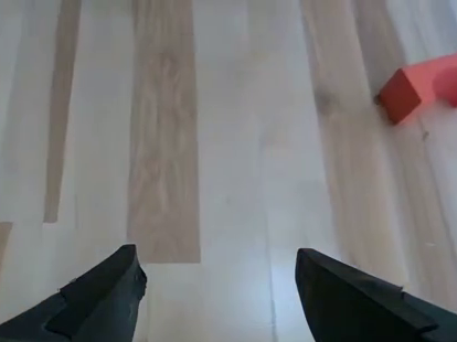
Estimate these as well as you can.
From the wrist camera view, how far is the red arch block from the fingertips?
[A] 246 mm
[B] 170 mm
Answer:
A
